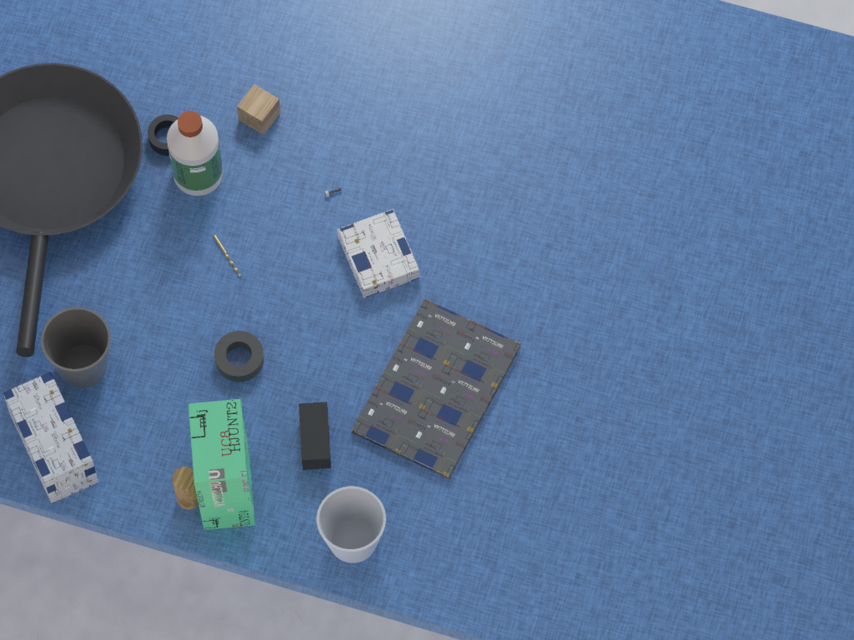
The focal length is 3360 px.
1. Checking: how far is the box @ (221, 464) from my camera right now in meters? Tell me briefly.
3.90m from the camera.
2. Does the gap between the lens and the cup @ (77, 346) exceed 1.7m?
yes
3. How much distance separates the camera from the point at (184, 147) in meters? Answer in a sentence.
It's roughly 4.11m from the lens.
4. Using depth, how far is the cylinder @ (185, 487) from the point at (429, 422) in meters? Tell me briefly.
Roughly 0.31m.
5. Distance from the cup @ (77, 346) to the point at (42, 40) in meters? Tell me briefly.
0.43m or so.
